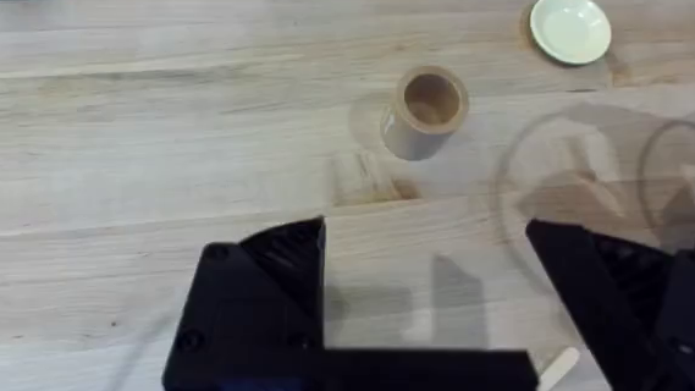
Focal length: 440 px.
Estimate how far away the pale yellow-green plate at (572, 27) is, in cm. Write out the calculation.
Actual span ≈ 8.1 cm
Edge pixels: (529, 28), (610, 28)
Span in pixels = 610 − 529 = 81 px
Depth = focal length × actual span ÷ span in pixels = 440 × 8.1 ÷ 81 = 44.0 cm
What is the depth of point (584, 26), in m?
0.433
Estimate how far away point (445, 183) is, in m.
0.385
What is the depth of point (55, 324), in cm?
33.0
